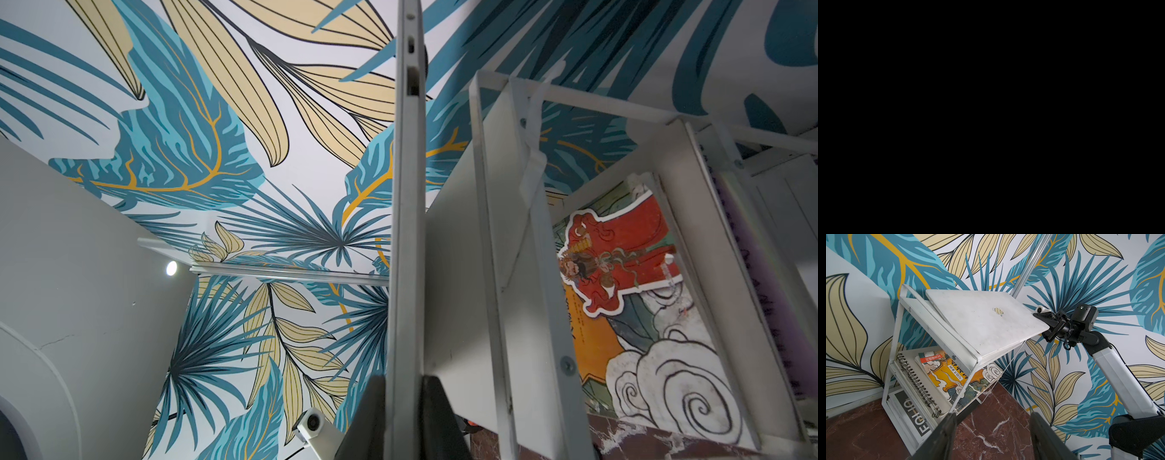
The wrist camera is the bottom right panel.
the spiral notebook @ x=920, y=381 horizontal offset from tool tip: 16.5 cm to the left
TCP advance needed to reach the spiral notebook @ x=920, y=381: 16.6 cm
